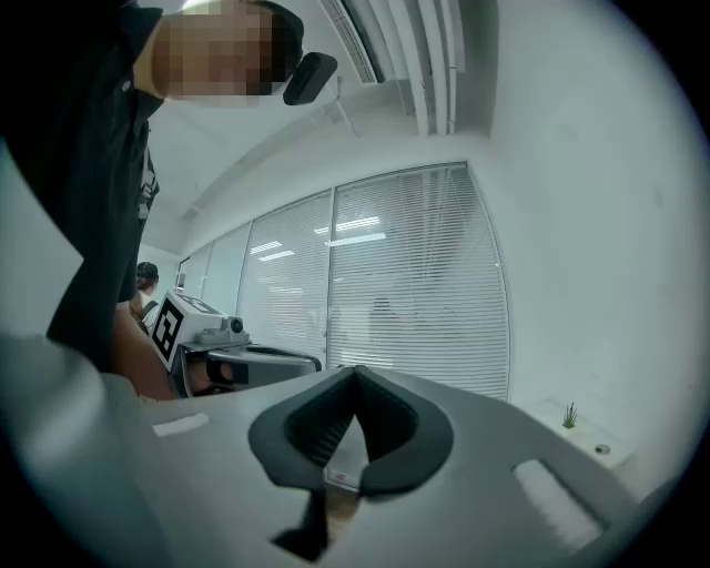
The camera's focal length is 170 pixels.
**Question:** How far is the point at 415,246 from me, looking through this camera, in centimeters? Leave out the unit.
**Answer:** 100.8

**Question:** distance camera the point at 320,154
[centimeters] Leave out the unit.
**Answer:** 159.0

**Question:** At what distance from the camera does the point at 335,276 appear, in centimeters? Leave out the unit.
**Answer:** 116.0

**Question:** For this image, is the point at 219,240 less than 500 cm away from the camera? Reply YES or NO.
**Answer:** YES

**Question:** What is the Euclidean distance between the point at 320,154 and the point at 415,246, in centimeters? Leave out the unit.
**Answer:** 154.6

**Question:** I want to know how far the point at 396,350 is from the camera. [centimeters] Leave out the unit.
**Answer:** 90.6

